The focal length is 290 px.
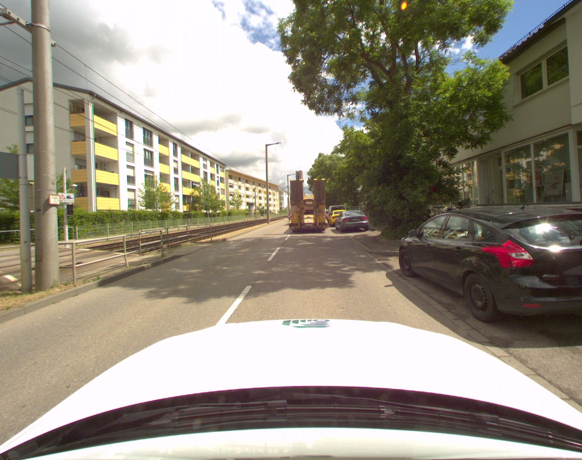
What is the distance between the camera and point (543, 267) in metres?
3.24

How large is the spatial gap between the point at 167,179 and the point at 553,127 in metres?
44.9

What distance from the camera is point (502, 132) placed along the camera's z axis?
1187 cm

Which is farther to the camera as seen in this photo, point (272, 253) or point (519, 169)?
point (519, 169)

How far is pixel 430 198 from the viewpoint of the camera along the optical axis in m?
11.1

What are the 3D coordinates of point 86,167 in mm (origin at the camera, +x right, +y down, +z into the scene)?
(-19830, -6033, 28921)

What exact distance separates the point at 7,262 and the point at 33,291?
713cm

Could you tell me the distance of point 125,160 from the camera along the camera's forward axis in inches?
1344

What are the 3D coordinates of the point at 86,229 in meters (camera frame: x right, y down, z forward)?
(-16.51, -0.10, 24.46)

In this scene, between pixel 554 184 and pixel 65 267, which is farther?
pixel 554 184

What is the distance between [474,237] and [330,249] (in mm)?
7335

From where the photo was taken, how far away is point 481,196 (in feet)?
42.6

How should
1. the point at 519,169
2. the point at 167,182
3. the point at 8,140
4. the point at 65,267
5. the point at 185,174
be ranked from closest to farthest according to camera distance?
the point at 65,267 < the point at 519,169 < the point at 8,140 < the point at 167,182 < the point at 185,174

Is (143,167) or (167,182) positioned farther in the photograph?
(167,182)

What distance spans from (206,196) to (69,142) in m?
22.7

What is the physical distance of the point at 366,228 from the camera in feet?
61.1

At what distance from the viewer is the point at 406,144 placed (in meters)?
9.88

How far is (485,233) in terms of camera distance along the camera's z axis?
3796mm

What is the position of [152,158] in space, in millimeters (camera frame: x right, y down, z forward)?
(-18792, -9649, 40125)

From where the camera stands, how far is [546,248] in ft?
10.5

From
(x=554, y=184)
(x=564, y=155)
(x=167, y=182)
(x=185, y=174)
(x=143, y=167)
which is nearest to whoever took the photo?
(x=564, y=155)

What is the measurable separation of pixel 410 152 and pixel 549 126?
4892mm

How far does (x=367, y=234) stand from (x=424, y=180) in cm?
516
